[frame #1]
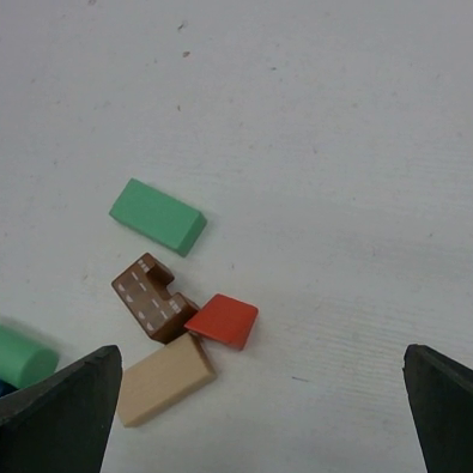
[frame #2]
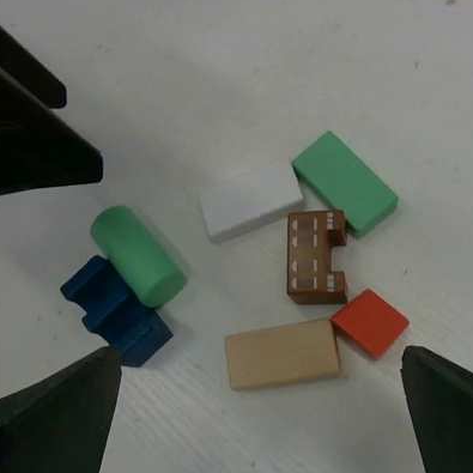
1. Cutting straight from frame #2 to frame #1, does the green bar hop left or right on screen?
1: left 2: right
1
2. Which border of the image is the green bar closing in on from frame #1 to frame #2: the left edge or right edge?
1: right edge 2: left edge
1
